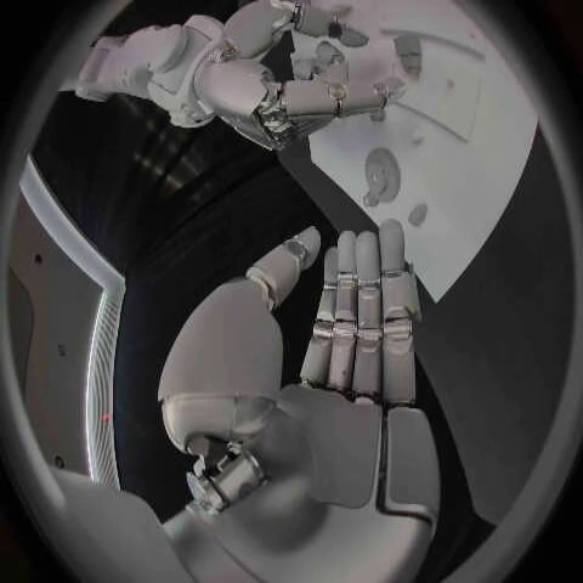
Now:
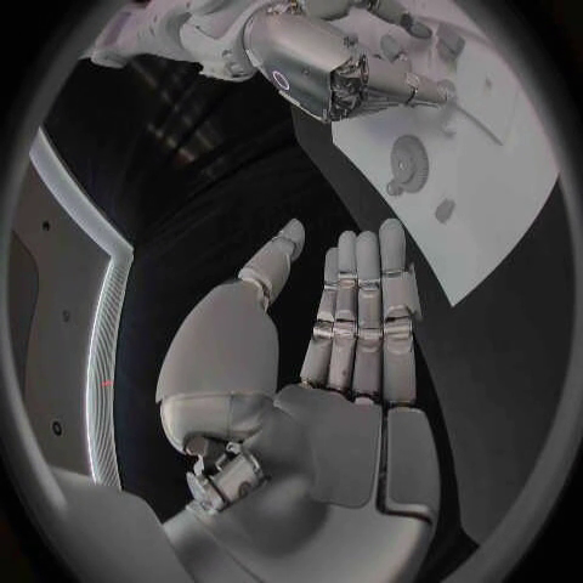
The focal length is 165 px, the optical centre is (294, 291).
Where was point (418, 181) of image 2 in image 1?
[392, 190]
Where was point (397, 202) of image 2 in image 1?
[374, 212]
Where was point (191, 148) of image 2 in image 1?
[178, 175]
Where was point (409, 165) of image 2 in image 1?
[382, 177]
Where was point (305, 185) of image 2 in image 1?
[290, 203]
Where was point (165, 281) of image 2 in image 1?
[158, 309]
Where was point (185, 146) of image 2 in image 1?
[172, 173]
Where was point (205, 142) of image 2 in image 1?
[191, 168]
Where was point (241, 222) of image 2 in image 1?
[229, 246]
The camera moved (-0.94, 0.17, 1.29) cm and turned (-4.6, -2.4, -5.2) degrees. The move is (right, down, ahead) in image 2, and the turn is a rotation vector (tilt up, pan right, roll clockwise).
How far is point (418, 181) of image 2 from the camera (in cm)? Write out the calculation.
Same point in image 1: (392, 190)
Lens distortion: too large to triangulate
Estimated depth ~ 15.1 cm
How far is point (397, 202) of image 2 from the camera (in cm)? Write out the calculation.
Same point in image 1: (374, 212)
Lens distortion: too large to triangulate
Estimated depth ~ 22.2 cm
